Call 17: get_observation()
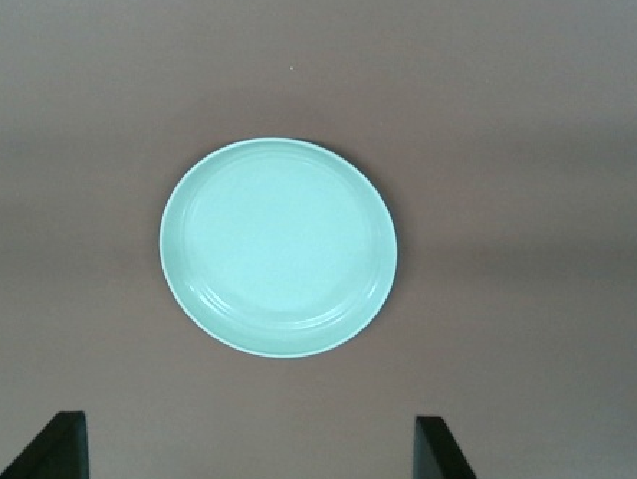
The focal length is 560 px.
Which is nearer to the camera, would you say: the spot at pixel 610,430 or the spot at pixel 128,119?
The spot at pixel 128,119
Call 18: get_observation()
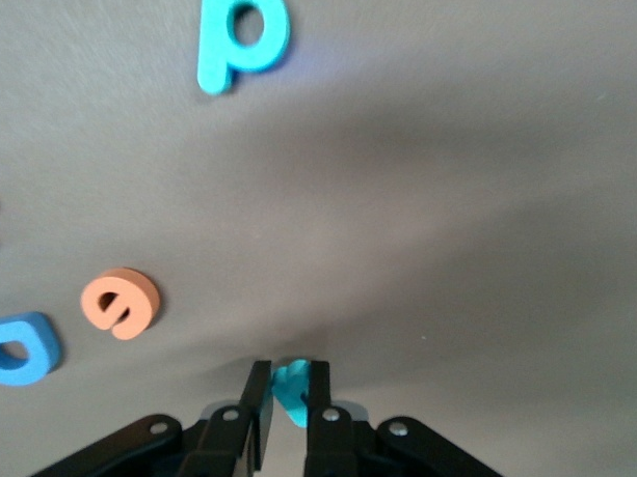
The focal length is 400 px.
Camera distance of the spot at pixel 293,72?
12.6 cm
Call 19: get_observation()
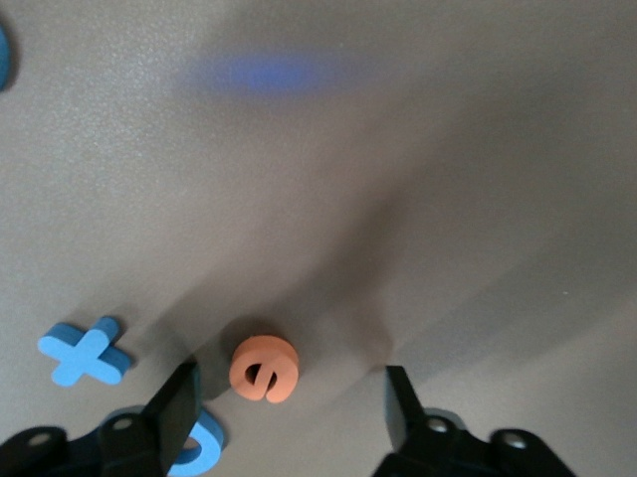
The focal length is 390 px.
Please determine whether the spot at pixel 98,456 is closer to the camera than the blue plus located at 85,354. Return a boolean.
True
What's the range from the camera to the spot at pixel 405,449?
9.7 cm
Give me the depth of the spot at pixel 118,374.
13.9 cm
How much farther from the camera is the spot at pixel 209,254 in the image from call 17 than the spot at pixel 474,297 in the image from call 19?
34.2 cm
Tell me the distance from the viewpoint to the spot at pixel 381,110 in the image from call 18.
13.0 cm
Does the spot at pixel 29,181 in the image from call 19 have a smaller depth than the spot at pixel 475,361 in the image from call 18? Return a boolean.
True
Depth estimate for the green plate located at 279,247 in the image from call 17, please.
48.0 cm
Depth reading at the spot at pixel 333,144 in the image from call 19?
12.0 cm
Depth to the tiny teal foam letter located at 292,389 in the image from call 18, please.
15.7 cm
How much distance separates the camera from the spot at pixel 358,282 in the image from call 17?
48.1 cm
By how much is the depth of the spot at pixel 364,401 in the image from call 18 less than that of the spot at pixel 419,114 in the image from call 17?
26.5 cm
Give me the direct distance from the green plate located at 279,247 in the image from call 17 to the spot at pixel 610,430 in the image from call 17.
35.6 cm
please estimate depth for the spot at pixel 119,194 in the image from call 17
47.5 cm
